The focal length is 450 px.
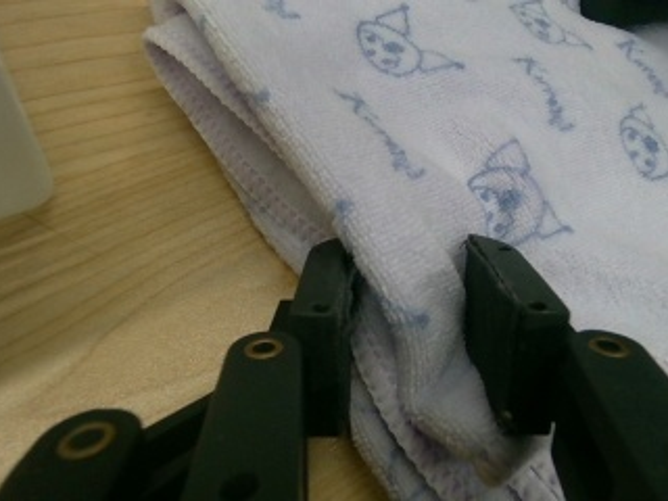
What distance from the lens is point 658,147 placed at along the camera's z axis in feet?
0.405

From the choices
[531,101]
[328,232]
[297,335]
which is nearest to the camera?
[297,335]

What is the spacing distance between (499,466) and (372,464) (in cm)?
2.2

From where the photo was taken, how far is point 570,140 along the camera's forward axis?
11.2cm

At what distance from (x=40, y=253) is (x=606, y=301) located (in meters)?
0.123

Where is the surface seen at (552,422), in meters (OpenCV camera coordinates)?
(0.036, 0.029, 0.072)

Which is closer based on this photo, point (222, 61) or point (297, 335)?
point (297, 335)

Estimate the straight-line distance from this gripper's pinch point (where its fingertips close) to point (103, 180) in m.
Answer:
0.077

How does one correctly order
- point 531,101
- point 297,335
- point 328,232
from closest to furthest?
point 297,335 → point 328,232 → point 531,101

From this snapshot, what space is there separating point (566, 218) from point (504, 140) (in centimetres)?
2.3

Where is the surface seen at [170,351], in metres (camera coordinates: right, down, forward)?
(-0.035, 0.022, 0.100)

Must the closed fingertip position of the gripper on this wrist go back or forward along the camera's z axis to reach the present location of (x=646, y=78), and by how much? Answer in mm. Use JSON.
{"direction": "forward", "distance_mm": 30}

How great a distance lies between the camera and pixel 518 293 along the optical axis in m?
0.070

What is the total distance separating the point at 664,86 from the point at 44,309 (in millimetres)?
190

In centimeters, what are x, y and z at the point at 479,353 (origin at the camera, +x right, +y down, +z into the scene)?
(2.6, 1.9, 8.0)

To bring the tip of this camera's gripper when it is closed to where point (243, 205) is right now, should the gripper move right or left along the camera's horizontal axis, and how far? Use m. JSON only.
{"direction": "left", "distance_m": 0.039}

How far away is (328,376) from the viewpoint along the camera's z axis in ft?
0.233

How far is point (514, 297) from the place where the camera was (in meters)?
0.069

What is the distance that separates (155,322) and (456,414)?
0.066 meters

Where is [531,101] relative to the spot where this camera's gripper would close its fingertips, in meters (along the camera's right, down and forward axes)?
(0.034, -0.046, 0.001)

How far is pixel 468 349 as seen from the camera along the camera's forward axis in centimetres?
8.4

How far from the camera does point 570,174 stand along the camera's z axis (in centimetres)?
10.6

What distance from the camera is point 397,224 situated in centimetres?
8.5

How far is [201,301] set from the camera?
0.106 m

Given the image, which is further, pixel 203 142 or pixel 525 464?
pixel 203 142

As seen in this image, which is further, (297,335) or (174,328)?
(174,328)

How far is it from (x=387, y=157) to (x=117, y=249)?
0.214ft
